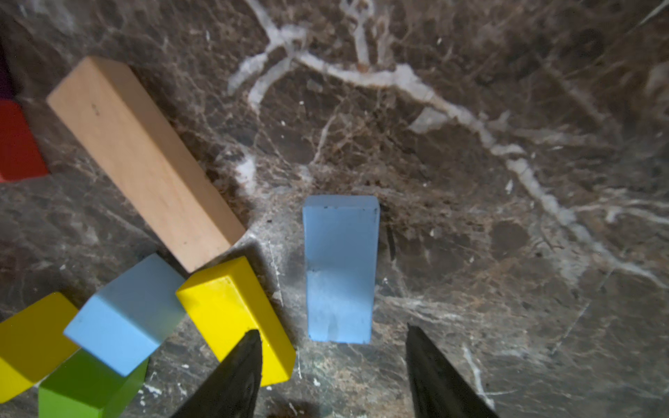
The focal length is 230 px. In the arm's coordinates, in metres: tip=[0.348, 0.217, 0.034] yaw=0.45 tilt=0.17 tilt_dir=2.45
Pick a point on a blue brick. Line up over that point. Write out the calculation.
Blue brick: pixel (340, 267)
Spot straight below the gripper: (336, 326)
Error right in the picture ≈ 0.002 m
Error up in the picture ≈ 0.028 m
Picture right, in the arm's axes = (cos(yaw), sin(yaw)) = (cos(0.45), sin(0.45)) = (0.900, 0.435)
Picture up, in the arm's axes = (-sin(yaw), cos(yaw)) = (-0.435, 0.900)
Move = error right × picture right + error up × picture up = 0.002 × (0.900, 0.435) + 0.028 × (-0.435, 0.900) = (-0.010, 0.026) m
New position = tip + move = (0.348, 0.217) + (-0.010, 0.026) = (0.338, 0.243) m
Length of the move = √((-0.010)² + 0.026²) = 0.028 m
Lined up to begin with (within 0.02 m)? 0.028 ≥ 0.02, so no
